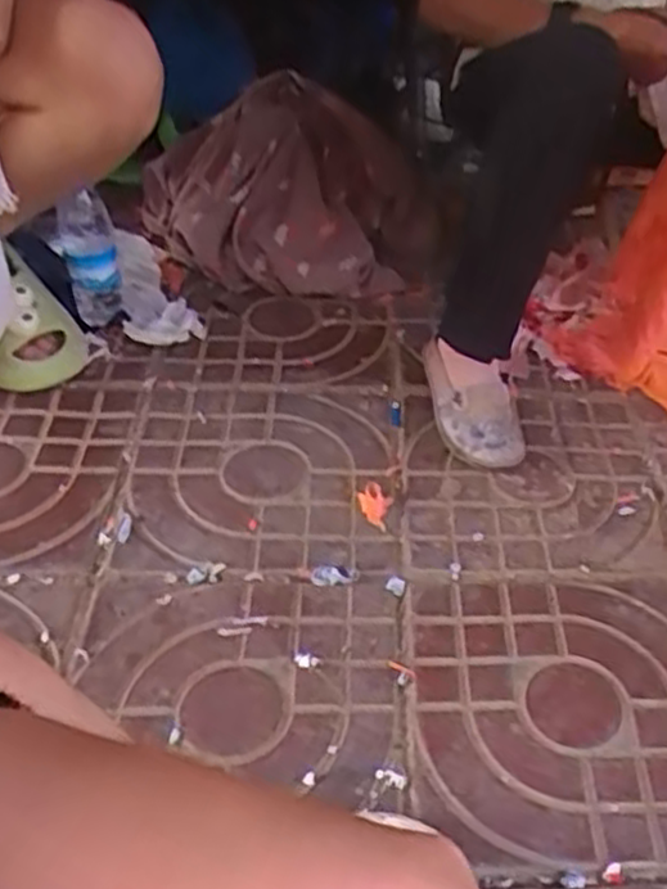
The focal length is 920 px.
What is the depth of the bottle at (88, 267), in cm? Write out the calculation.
Edges: (78, 192), (102, 327)
Physical size ≈ 14.9 cm
Apparent size = √((102 − 78)² + (327 − 192)²) = 137 px
Depth = focal length × physical size / apparent size = 920 × 14.9 / 137 = 100.1 cm
